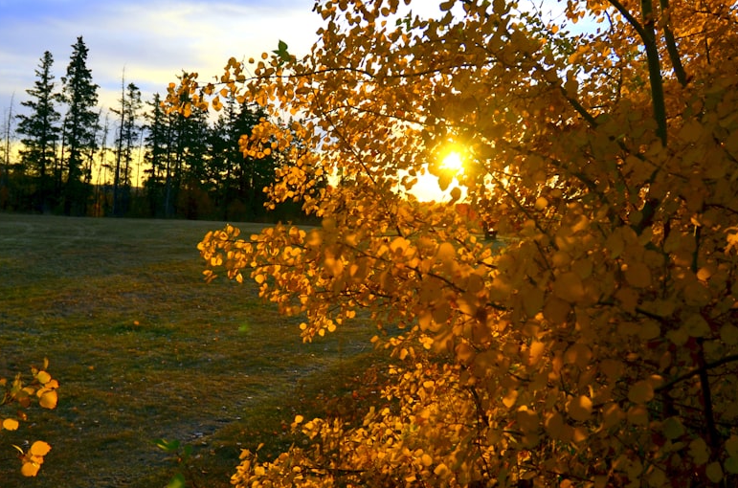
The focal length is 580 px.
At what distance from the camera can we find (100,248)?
18.3 m

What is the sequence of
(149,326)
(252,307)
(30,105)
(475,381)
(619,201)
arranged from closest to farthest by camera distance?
1. (619,201)
2. (475,381)
3. (149,326)
4. (252,307)
5. (30,105)

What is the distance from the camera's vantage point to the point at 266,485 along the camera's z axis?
11.3 ft

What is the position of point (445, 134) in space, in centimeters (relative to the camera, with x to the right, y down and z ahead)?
(32, -46, 244)

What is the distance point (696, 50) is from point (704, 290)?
2990 mm

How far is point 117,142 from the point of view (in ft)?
134

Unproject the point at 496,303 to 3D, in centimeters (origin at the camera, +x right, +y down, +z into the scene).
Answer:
(32, 15, 149)

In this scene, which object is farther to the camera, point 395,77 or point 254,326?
point 254,326

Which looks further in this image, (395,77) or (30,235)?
(30,235)

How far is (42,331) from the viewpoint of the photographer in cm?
1062

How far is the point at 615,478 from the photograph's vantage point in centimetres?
269

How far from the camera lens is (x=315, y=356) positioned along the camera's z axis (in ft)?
34.8

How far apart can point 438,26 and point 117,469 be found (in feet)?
19.2

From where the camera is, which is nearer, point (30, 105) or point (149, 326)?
point (149, 326)

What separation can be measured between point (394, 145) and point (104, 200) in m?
45.2

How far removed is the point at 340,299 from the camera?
3244 mm

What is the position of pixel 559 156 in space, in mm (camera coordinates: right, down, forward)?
(662, -305, 2037)

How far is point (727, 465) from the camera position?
54.0 inches

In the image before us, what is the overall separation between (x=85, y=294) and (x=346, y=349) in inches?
257

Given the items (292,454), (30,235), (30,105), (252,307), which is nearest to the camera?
(292,454)

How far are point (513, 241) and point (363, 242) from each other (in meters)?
0.63

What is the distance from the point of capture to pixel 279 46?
8.00 feet

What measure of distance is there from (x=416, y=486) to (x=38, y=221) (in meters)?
25.1
